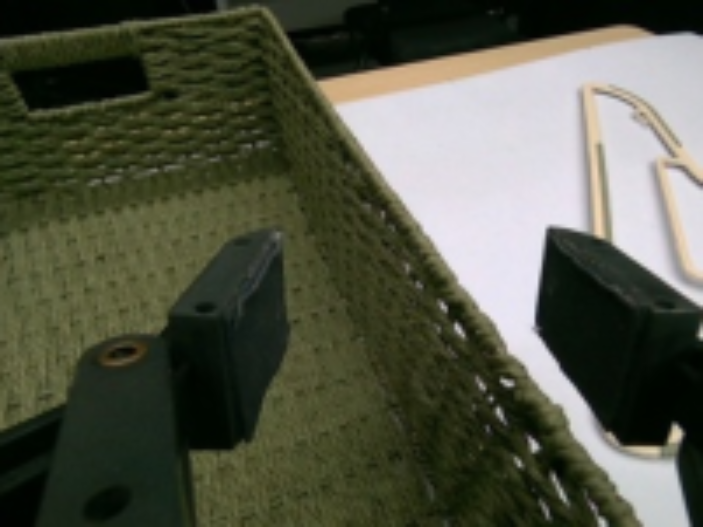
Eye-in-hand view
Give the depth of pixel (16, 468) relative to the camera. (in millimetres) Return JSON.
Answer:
{"answer_mm": 66}
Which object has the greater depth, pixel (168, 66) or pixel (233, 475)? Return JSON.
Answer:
{"answer": "pixel (168, 66)"}
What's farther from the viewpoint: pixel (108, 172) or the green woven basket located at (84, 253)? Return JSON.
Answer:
{"answer": "pixel (108, 172)"}
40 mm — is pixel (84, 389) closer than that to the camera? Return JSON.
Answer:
{"answer": false}
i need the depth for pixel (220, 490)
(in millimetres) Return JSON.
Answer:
{"answer_mm": 221}
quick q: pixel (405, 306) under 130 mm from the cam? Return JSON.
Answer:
{"answer": false}
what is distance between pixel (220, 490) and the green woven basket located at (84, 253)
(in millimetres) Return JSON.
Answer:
{"answer_mm": 200}
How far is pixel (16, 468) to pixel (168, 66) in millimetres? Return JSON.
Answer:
{"answer_mm": 340}
